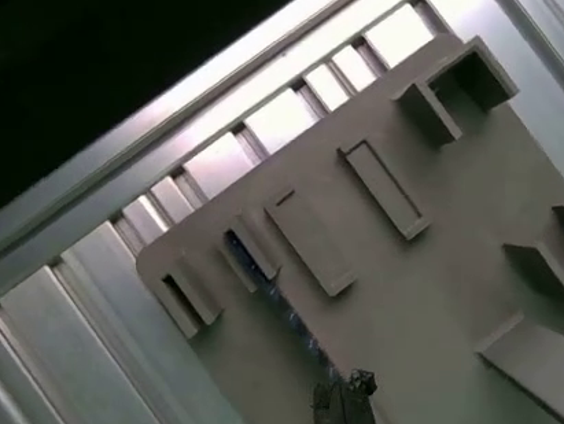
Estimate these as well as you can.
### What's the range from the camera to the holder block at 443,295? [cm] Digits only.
28.0

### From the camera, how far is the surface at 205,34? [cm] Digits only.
108.1

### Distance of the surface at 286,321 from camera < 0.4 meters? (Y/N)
Y

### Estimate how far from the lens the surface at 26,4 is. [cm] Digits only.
108.2

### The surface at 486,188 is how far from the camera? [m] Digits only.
0.278

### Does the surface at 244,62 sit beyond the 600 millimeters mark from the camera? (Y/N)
N

